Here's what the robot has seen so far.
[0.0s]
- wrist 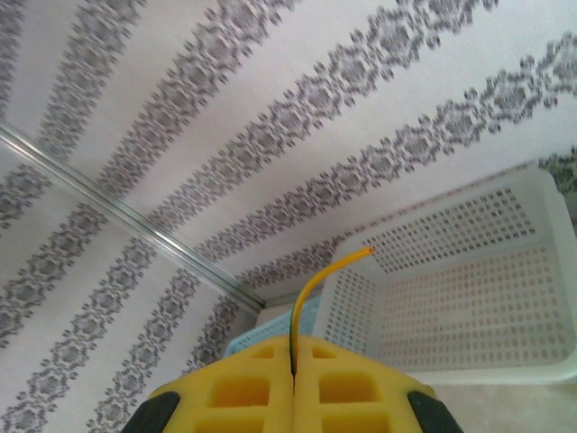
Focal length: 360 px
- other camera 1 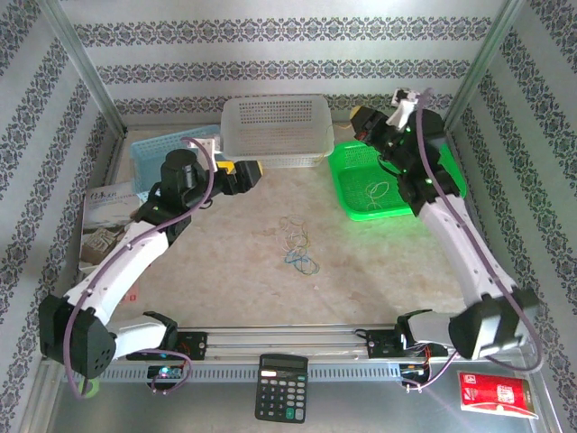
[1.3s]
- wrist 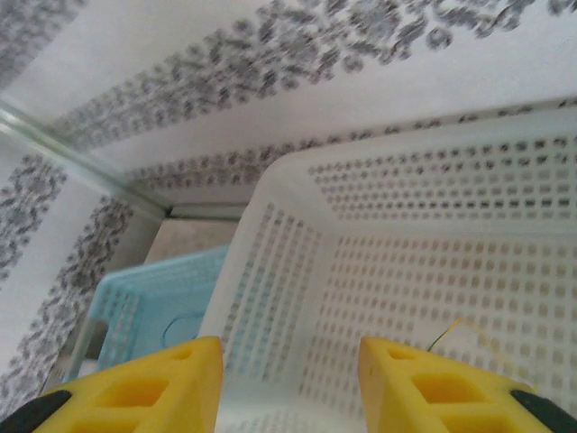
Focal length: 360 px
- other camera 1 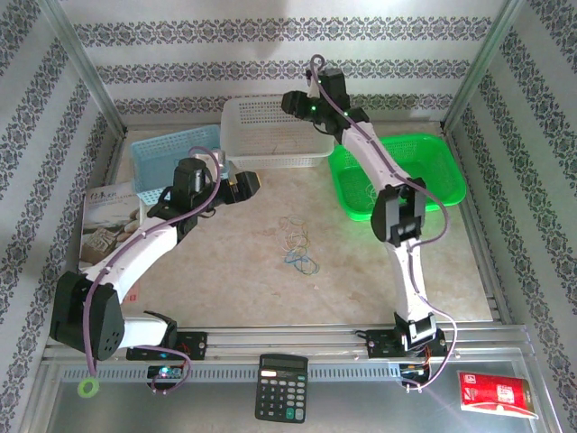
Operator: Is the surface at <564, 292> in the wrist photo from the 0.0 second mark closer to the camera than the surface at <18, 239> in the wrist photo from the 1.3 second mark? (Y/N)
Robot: Y
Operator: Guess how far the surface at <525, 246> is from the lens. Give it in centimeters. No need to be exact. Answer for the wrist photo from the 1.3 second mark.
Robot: 28cm
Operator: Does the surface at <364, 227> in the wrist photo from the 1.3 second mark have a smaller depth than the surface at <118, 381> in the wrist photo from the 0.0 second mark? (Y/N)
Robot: Y
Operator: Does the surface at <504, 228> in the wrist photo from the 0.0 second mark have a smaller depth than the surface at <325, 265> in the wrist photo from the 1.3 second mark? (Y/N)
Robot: N
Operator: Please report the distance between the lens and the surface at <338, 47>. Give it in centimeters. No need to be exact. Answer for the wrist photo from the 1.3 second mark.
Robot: 24cm
